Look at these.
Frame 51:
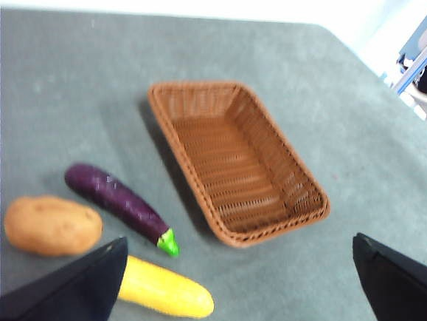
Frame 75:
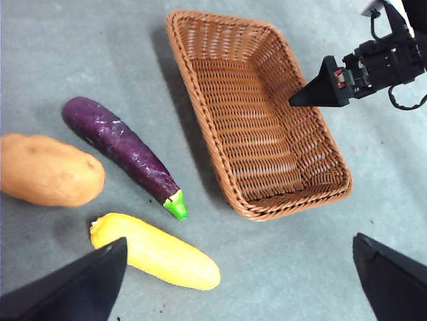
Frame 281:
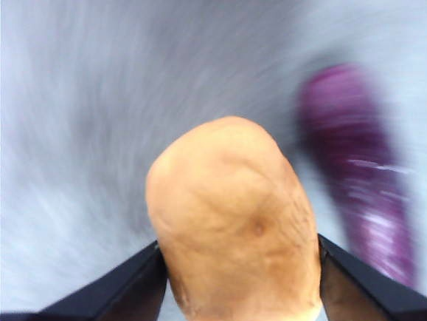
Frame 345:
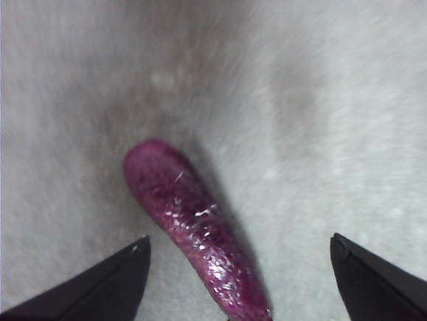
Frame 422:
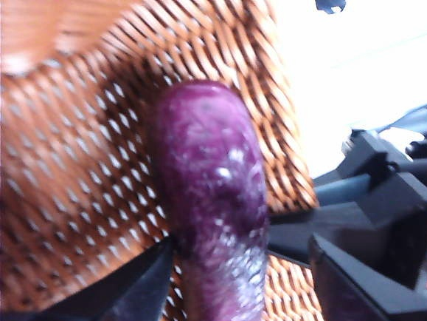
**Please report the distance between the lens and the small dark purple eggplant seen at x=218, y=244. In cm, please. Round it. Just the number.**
10

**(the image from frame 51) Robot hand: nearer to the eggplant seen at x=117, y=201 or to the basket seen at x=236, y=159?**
eggplant

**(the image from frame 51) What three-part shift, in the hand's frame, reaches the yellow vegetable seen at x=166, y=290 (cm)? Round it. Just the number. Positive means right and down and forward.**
-8, 16, 17

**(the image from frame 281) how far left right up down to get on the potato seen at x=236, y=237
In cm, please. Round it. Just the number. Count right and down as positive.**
0, -2

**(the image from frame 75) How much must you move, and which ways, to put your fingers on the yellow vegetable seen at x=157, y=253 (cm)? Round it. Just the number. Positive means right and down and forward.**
-8, 10, 15

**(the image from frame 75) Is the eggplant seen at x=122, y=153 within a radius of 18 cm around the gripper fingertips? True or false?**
False

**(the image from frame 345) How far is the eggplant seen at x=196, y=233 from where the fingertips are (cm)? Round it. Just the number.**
6

